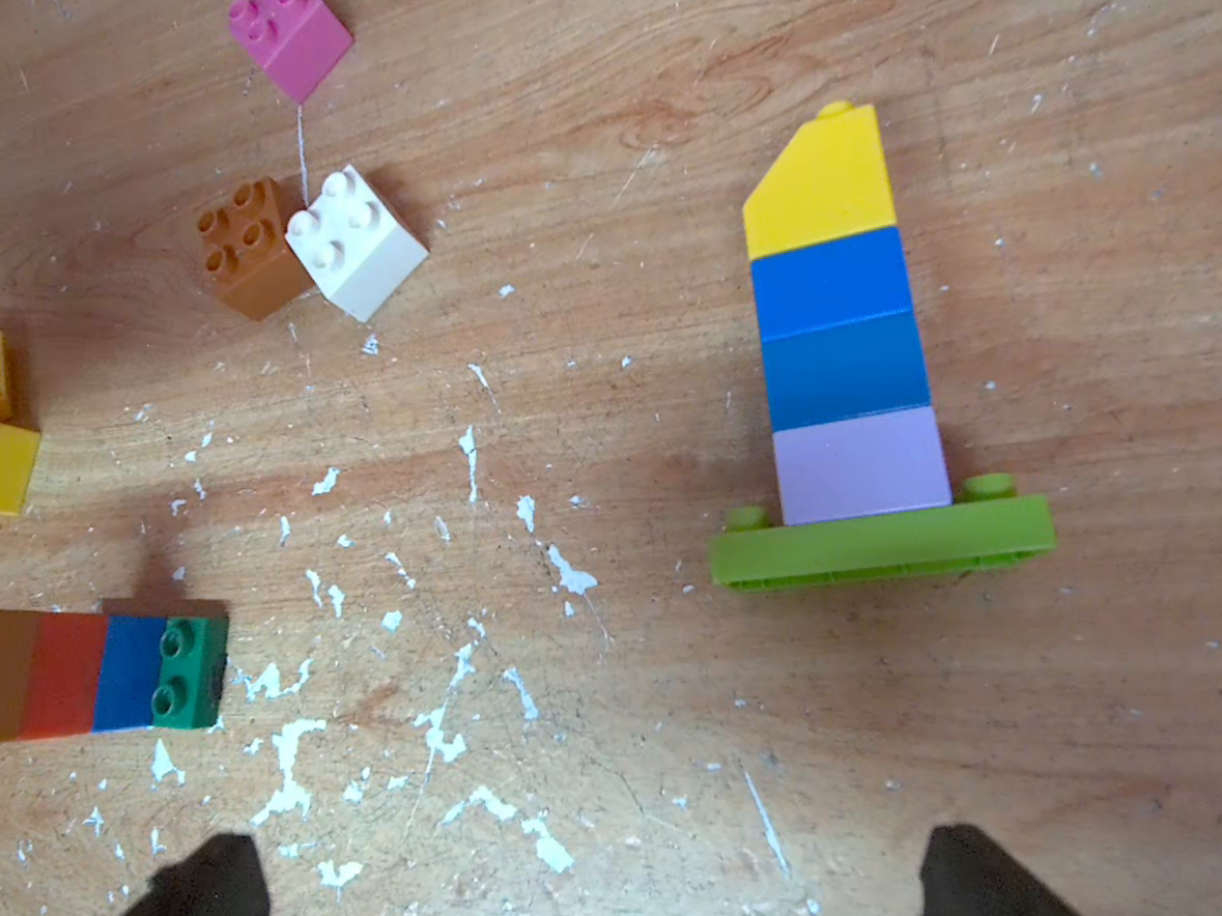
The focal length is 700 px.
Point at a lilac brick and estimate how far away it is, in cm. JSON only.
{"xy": [864, 465], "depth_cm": 14.3}
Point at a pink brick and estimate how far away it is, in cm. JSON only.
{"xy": [284, 25], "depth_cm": 25.3}
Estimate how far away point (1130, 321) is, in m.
0.161
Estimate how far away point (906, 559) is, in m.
0.137
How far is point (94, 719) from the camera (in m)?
0.202
